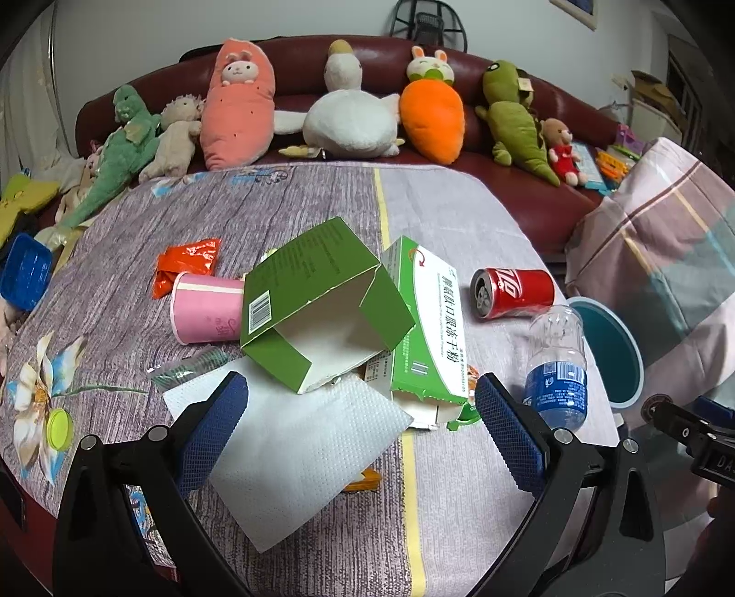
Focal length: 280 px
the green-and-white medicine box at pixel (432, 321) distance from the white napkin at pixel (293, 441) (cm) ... 14
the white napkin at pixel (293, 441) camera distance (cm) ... 16
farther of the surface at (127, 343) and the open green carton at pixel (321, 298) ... surface at (127, 343)
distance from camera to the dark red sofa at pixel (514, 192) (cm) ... 72
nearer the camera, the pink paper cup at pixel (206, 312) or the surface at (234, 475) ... surface at (234, 475)
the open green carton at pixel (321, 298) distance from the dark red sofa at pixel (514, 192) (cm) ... 82
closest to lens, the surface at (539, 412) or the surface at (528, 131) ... surface at (539, 412)
